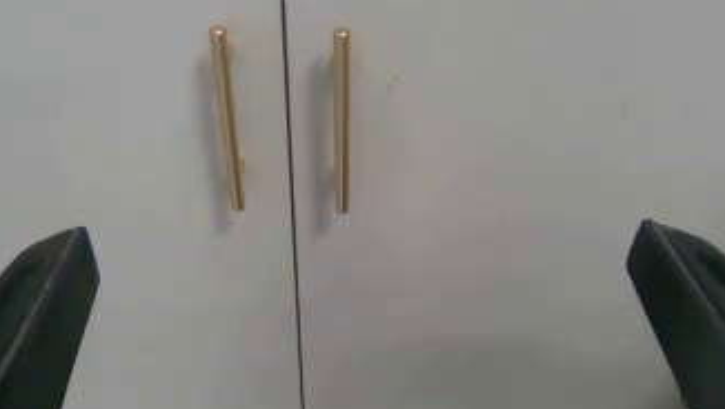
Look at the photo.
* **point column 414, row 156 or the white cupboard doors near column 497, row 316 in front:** point column 414, row 156
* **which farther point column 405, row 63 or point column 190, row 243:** point column 190, row 243
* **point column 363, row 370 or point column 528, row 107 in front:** point column 528, row 107
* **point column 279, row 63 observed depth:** 0.51 m
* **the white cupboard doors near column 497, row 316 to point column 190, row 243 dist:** 0.28 m
